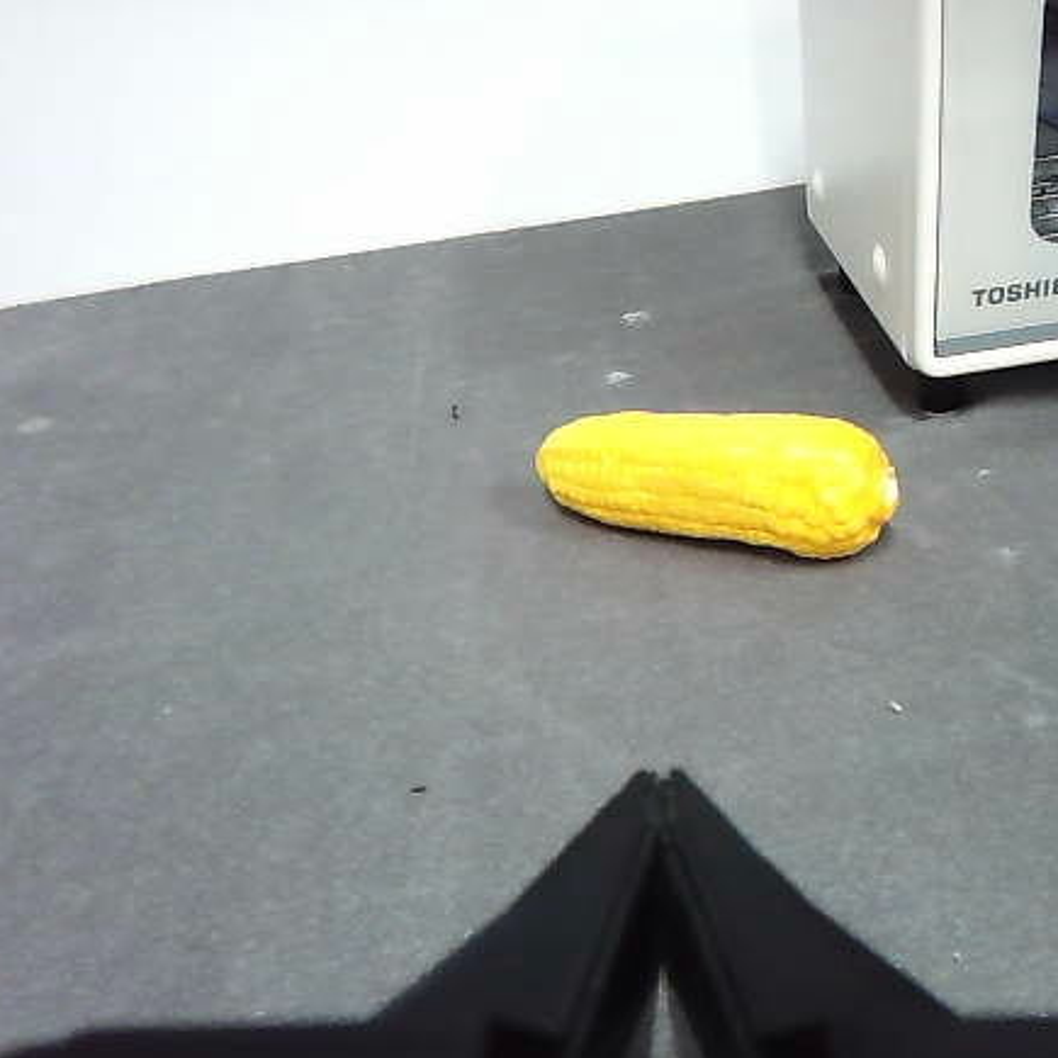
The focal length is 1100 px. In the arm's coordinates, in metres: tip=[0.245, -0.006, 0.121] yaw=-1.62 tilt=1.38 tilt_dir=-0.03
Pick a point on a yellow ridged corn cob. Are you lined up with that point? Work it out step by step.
Yellow ridged corn cob: at (718, 477)
Spot straight below the gripper: below the image
Error right in the image ~ 0.011 m
Error up in the image ~ 0.232 m
Image right, in the arm's axes = (cos(yaw), sin(yaw)) = (cos(-1.62), sin(-1.62)) = (-0.049, -0.999)
Image up, in the arm's axes = (-sin(yaw), cos(yaw)) = (0.999, -0.049)
Move = error right * image right + error up * image up = 0.011 * (-0.049, -0.999) + 0.232 * (0.999, -0.049) = (0.231, -0.022) m
New position = tip + move = (0.245, -0.006) + (0.231, -0.022) = (0.476, -0.028) m
Length of the move = sqrt(0.231**2 + (-0.022)**2) = 0.232 m
Lined up (within 0.02 m)? 0.232 >= 0.02, so no
